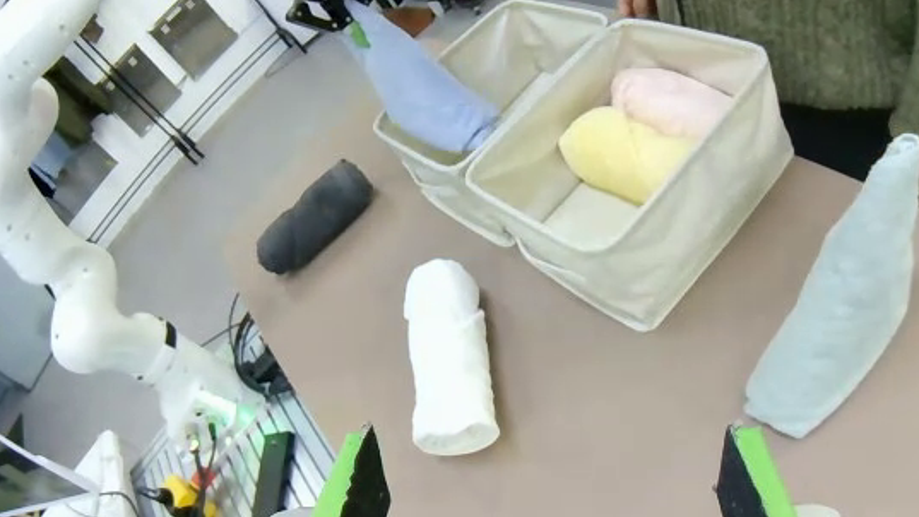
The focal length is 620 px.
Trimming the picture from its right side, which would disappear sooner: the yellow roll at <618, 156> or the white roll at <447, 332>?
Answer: the yellow roll
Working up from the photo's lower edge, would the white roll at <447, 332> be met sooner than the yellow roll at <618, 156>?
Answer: yes
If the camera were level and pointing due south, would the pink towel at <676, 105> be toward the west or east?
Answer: west
